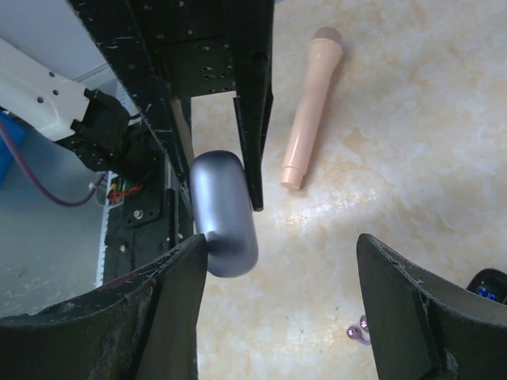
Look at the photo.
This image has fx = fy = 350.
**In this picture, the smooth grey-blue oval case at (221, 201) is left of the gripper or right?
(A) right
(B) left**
B

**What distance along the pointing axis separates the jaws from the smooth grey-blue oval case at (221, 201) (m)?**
0.018m.

